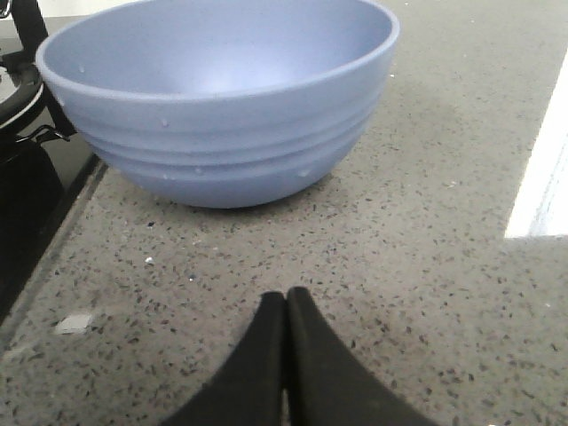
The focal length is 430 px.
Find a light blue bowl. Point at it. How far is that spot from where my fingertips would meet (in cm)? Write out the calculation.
Where the fingertips would meet: at (289, 321), depth ≈ 11.7 cm
Light blue bowl: at (223, 98), depth ≈ 12.9 cm
Ahead = object depth − fingertip depth = 12.9 − 11.7 = 1.2 cm
Right of the fingertips ≈ -2.0 cm
Down from the fingertips ≈ -6.3 cm
Straight-line distance = √(ahead² + right² + down²) = √(1.2² + (-2.0)² + (-6.3)²) = 6.7 cm
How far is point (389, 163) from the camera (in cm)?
23.4
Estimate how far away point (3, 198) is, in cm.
21.3
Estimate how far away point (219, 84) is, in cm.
26.2
